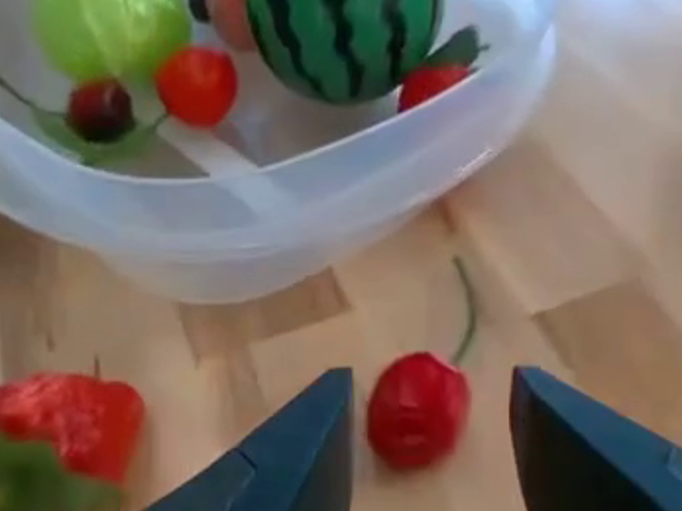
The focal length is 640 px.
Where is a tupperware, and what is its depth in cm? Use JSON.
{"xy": [270, 193], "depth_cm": 13.4}
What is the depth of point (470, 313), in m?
0.174
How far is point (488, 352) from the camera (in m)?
0.166
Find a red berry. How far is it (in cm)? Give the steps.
Location: (417, 403)
Edges: (390, 465), (441, 363)
Size in the image = √((441 − 390)² + (465 − 363)²) = 114 px
True size ≈ 2.5 cm
Distance = focal length × true size ÷ size in the image = 640 × 2.5 ÷ 114 = 14.0 cm
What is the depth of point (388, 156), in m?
0.142
